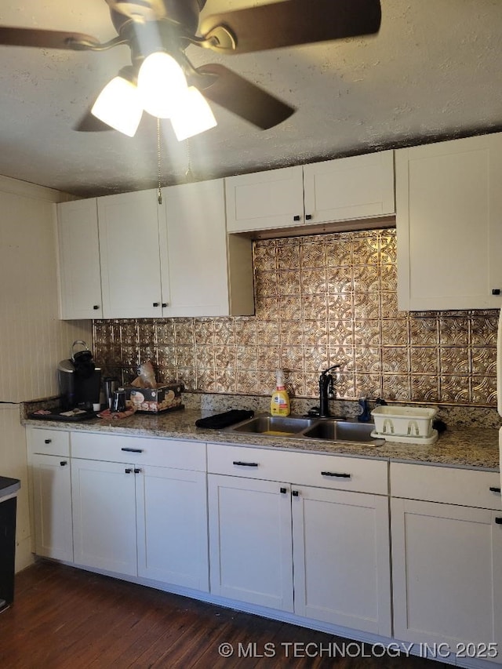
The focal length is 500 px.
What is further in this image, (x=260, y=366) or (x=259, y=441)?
(x=260, y=366)

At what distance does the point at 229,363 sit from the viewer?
10.2 feet

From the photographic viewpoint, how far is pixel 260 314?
3008mm

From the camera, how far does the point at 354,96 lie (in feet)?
6.23

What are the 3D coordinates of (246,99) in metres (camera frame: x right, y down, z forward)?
(-0.01, -0.77, 1.64)

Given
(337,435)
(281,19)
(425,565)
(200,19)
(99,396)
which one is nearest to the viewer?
(281,19)

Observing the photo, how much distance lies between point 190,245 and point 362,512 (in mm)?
1650

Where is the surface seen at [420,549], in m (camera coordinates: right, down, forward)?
(0.70, 0.89, 2.06)

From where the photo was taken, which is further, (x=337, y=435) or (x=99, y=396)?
(x=99, y=396)

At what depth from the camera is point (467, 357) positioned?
2.51 metres

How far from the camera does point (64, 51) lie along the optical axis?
153 cm

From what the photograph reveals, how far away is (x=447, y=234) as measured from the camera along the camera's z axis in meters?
2.24

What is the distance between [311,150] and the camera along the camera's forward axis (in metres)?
2.49

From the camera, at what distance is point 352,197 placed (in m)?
2.40

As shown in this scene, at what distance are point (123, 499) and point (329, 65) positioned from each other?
2.28 m

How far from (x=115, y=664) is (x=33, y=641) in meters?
0.47

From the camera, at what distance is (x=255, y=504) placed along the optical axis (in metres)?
2.38

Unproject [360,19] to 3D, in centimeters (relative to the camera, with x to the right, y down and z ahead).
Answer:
(25, -73, 115)

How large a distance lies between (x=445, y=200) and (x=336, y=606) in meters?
1.87

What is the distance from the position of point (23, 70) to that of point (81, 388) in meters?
1.96

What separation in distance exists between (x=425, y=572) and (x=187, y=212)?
2.12 meters

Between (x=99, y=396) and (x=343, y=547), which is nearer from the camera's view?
(x=343, y=547)

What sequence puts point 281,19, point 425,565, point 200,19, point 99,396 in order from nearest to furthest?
point 281,19 → point 200,19 → point 425,565 → point 99,396
